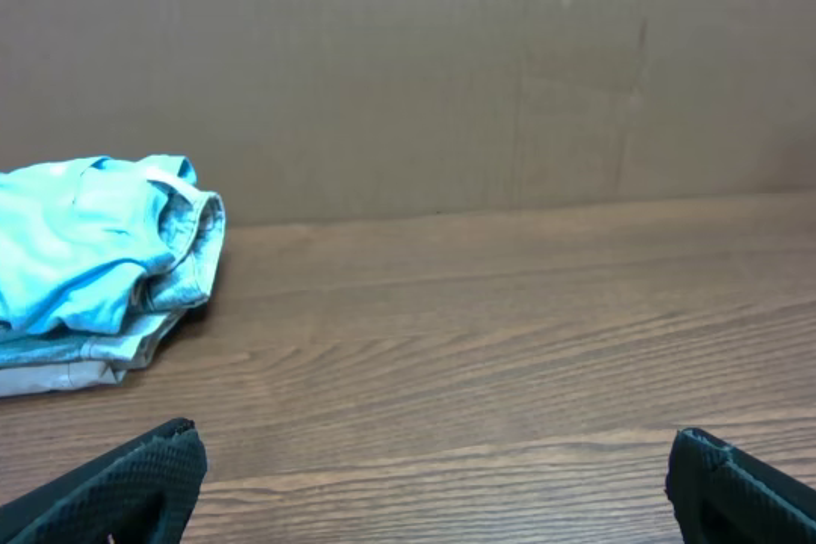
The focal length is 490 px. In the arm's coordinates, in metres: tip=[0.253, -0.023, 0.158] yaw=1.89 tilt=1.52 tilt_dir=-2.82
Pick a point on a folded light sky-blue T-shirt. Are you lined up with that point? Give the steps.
Folded light sky-blue T-shirt: pixel (59, 241)
Where the gripper would land if lowered straight down: below the picture
Gap right in the picture ≈ -0.278 m
Gap up in the picture ≈ 0.256 m
Picture right, in the arm's axes = (cos(yaw), sin(yaw)) = (cos(1.89), sin(1.89)) = (-0.314, 0.949)
Picture up, in the arm's axes = (-sin(yaw), cos(yaw)) = (-0.949, -0.314)
Move = gap right × picture right + gap up × picture up = -0.278 × (-0.314, 0.949) + 0.256 × (-0.949, -0.314) = (-0.156, -0.344) m
Goal = tip + move = (0.253, -0.023) + (-0.156, -0.344) = (0.097, -0.367) m
Length of the move = √((-0.156)² + (-0.344)²) = 0.378 m
Lined up (within 0.02 m)? 0.378 ≥ 0.02, so no
